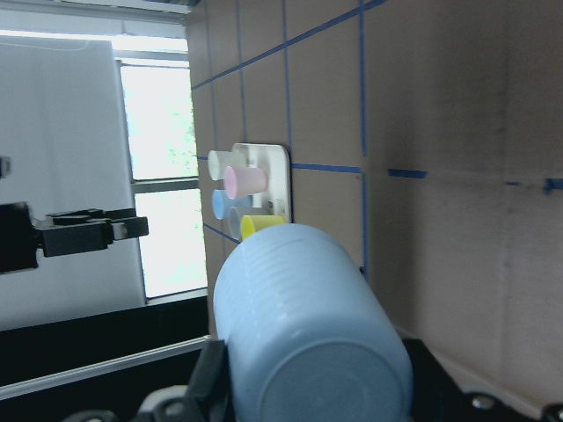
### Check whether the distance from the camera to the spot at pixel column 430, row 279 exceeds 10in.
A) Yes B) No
A) Yes

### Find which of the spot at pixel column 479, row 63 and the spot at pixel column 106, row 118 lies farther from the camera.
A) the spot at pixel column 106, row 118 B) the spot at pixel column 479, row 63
A) the spot at pixel column 106, row 118

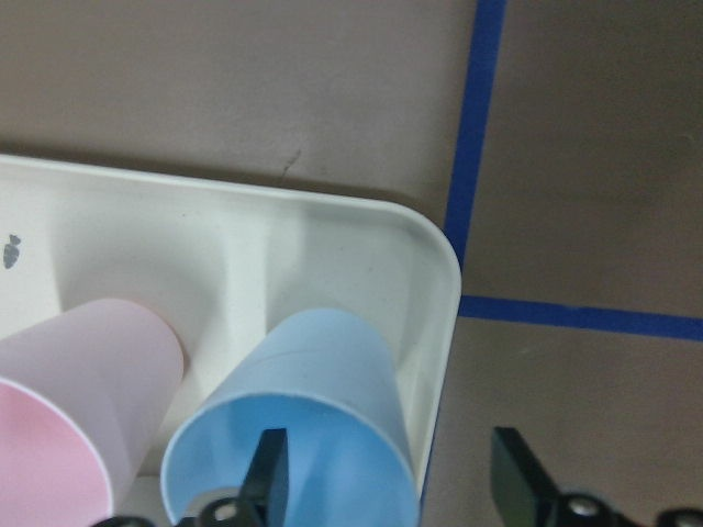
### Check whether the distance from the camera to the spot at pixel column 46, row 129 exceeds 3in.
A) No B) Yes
B) Yes

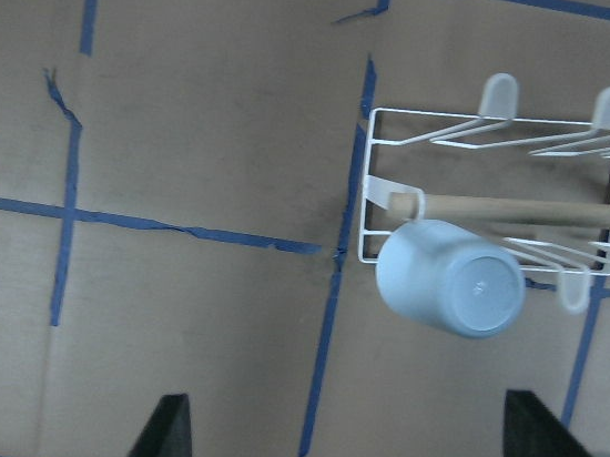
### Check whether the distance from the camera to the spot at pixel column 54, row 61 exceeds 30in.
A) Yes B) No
B) No

